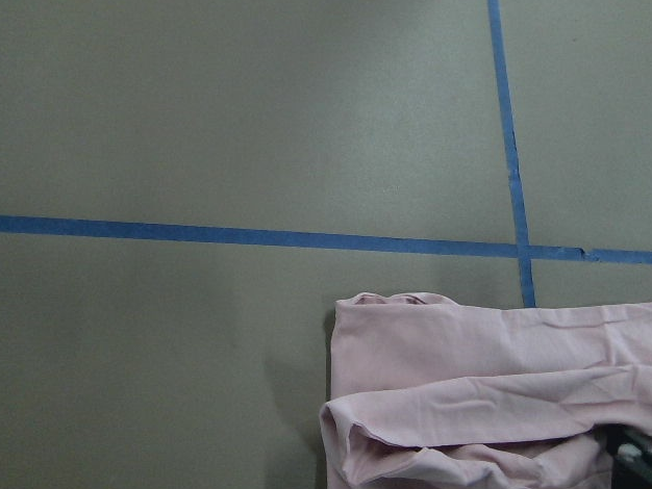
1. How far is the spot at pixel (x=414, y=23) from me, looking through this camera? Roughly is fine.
15in
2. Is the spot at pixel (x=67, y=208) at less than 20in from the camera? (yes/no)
Yes
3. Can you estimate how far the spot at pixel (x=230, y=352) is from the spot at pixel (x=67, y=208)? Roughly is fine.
5in
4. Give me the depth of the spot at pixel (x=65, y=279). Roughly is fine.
11in
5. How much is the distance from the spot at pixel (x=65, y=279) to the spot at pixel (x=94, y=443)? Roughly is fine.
4in
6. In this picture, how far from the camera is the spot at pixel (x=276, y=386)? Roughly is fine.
11in
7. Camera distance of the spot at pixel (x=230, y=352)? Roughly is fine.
11in
